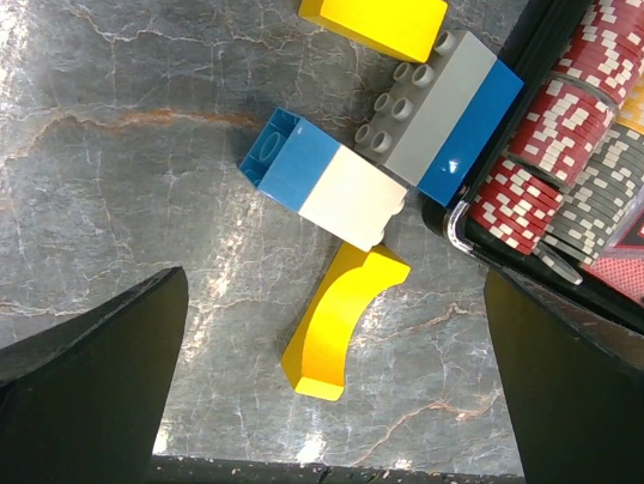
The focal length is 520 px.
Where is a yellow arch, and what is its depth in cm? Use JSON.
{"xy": [364, 272], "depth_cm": 23.8}
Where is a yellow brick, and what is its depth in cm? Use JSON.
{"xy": [364, 2], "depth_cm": 19.2}
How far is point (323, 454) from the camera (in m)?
0.291
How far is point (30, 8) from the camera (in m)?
0.173
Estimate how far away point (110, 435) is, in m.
0.098
